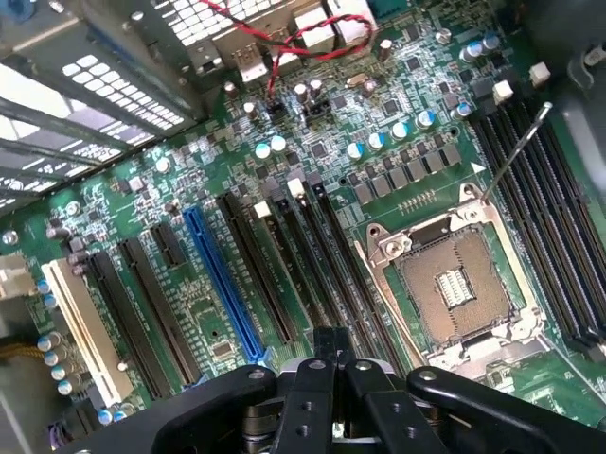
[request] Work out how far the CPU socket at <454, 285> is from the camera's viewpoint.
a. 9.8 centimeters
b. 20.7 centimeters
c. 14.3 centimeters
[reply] b
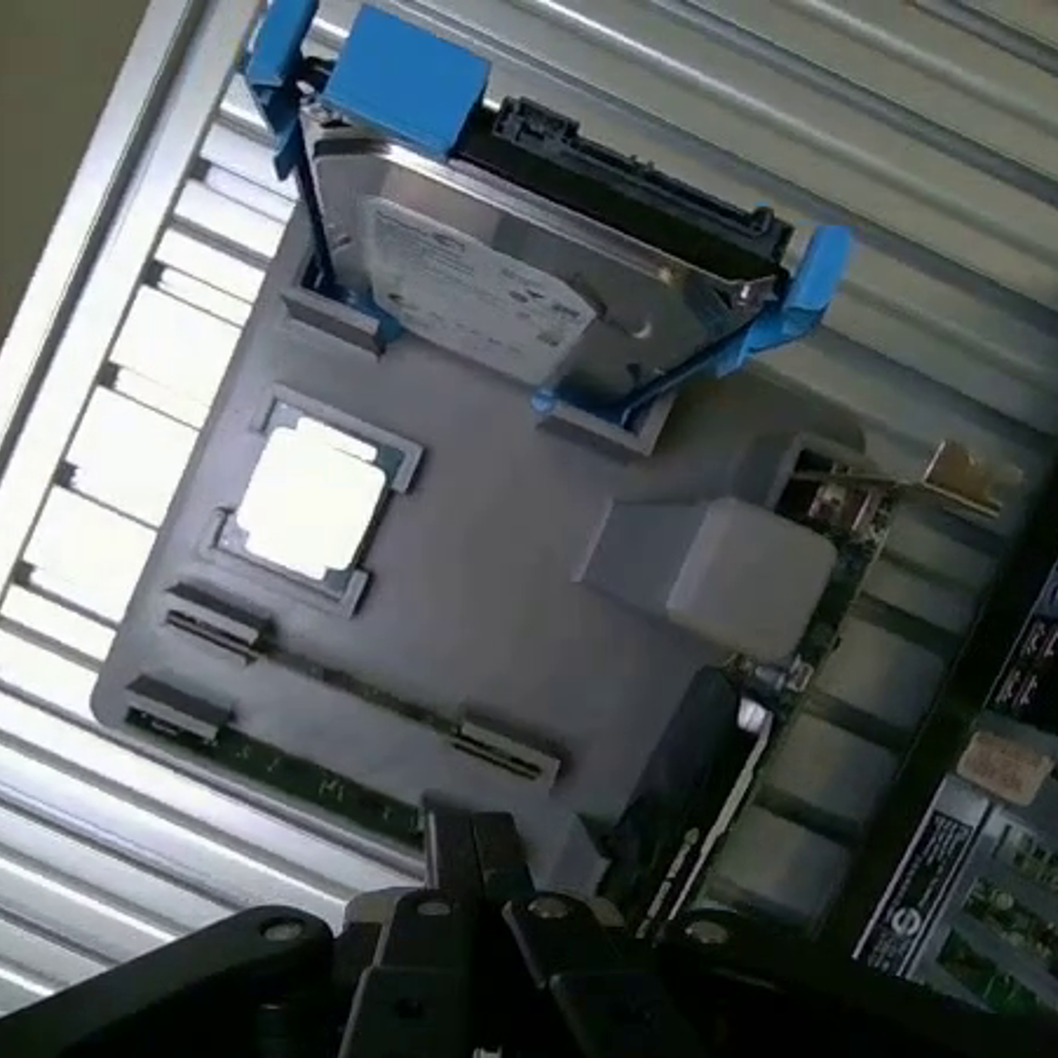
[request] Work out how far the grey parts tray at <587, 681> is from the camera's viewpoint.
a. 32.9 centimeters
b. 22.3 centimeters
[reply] a
